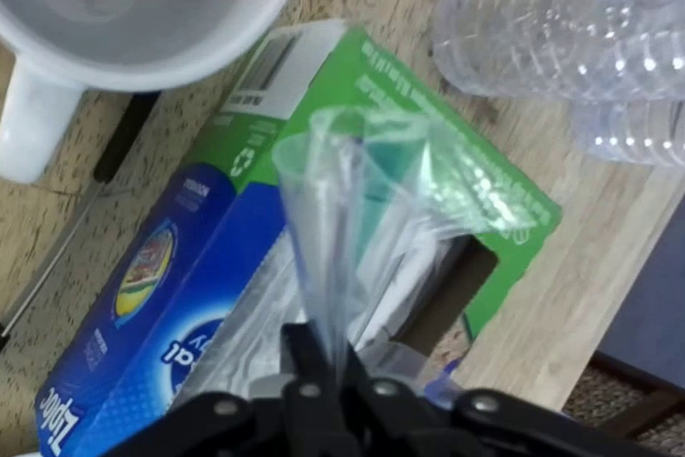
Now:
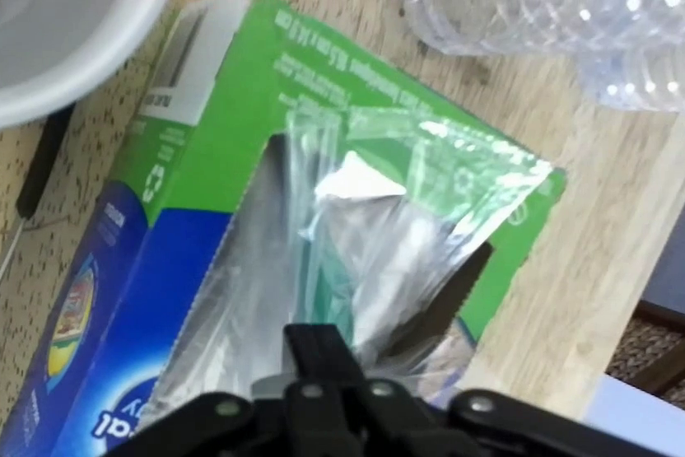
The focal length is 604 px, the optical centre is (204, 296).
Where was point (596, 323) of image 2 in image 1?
[567, 346]
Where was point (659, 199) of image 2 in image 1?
[631, 243]
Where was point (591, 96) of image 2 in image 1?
[581, 145]
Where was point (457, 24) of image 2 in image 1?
[477, 67]
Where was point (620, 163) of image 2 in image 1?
[600, 206]
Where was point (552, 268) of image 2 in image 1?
[534, 291]
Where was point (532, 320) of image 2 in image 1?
[512, 336]
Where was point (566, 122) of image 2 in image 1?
[558, 164]
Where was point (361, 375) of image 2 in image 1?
on the gripper
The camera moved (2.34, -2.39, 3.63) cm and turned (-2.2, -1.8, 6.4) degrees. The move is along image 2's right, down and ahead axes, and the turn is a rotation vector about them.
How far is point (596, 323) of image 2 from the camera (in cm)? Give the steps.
In image 1: (567, 346)
Lens distortion: small
With the camera's turn undone = (567, 346) rotated by (2.2, 1.8, -6.4) degrees = (595, 281)
Shift in y = 281 - 323 = -42 px
Pixels from centre = 281 - 296 = -15 px
Depth = (focal length · move down - pixels from centre · move ahead) / shift = (604 · (-2.39) - (-15) · 3.63) / (-42) = (-1443.56 - (-54.45)) / (-42) = -1389.11 / (-42) = 33.1 cm
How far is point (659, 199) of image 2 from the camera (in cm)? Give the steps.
In image 1: (631, 243)
Lens distortion: small
With the camera's turn undone = (631, 243) rotated by (2.2, 1.8, -6.4) degrees = (652, 168)
Shift in y = 168 - 199 = -31 px
Pixels from centre = 168 - 296 = -128 px
Depth = (focal length · move down - pixels from centre · move ahead) / shift = (604 · (-2.39) - (-128) · 3.63) / (-31) = (-1443.56 - (-464.64)) / (-31) = -978.92 / (-31) = 31.6 cm
